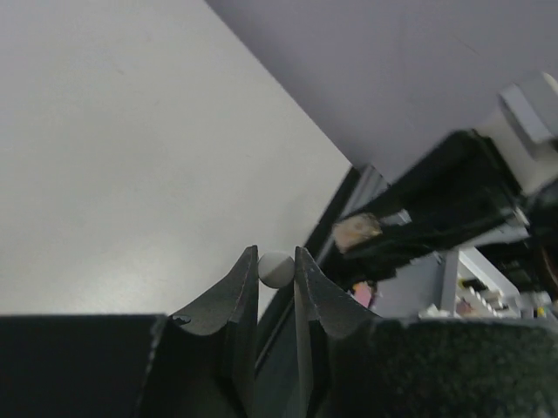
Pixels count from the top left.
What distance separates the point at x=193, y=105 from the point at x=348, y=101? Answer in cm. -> 35.4
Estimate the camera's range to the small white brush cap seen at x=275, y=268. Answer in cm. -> 12.9
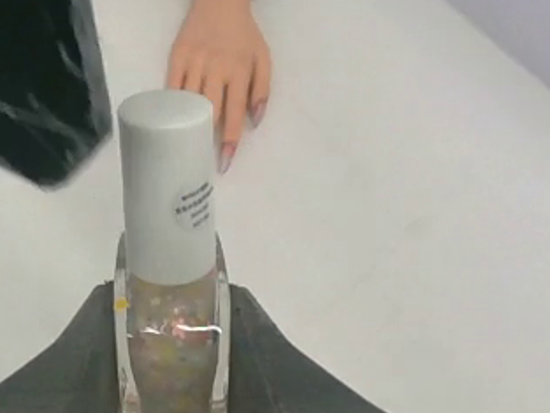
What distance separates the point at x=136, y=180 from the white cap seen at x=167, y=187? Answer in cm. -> 0.6
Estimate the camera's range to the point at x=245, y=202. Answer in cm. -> 54.0
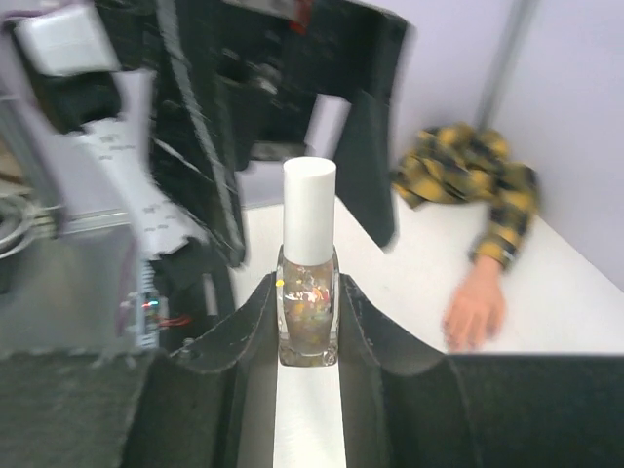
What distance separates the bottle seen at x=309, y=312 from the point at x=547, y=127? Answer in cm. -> 88.7
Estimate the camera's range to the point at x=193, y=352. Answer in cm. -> 7.7
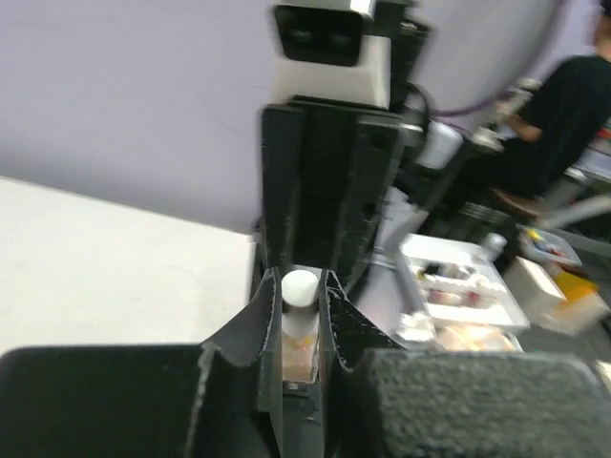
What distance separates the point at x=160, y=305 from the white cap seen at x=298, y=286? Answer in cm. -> 54.8
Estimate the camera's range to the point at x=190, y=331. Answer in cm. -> 60.8
